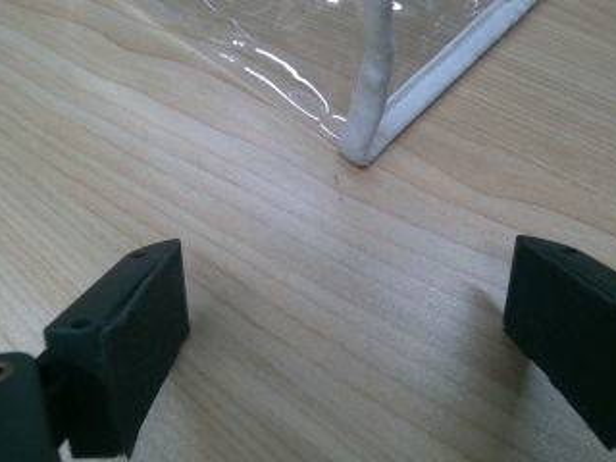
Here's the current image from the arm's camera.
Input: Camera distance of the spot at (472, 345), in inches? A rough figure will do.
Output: 4 in.
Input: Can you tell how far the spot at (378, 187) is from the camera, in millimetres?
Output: 122 mm.
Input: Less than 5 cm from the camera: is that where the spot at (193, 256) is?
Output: No.
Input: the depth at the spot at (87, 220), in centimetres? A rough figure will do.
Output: 12 cm.
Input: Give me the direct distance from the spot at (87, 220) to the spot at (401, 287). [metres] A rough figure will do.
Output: 0.09 m.
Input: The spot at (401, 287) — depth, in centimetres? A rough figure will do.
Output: 11 cm.
